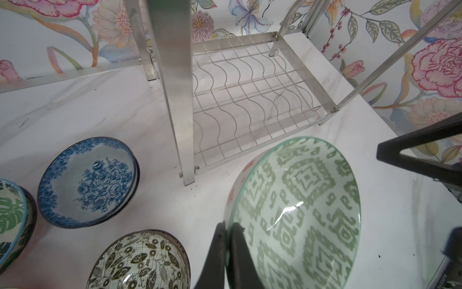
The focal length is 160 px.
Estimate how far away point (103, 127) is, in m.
0.33
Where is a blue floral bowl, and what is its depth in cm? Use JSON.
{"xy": [84, 182], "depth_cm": 25.3}
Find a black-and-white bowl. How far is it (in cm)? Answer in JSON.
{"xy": [142, 260], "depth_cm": 23.0}
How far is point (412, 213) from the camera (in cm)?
38.1
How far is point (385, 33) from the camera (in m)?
0.49
